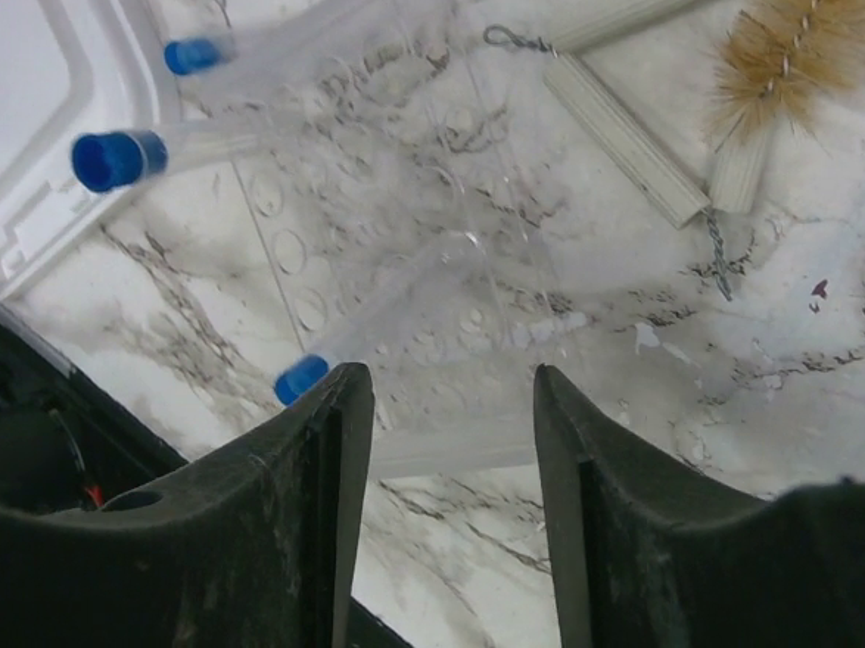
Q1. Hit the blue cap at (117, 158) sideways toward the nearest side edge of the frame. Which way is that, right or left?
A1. left

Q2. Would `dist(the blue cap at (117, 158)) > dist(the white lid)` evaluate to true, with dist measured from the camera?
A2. no

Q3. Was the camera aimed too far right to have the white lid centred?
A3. yes

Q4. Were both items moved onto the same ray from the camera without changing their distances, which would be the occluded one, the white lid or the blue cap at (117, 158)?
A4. the white lid

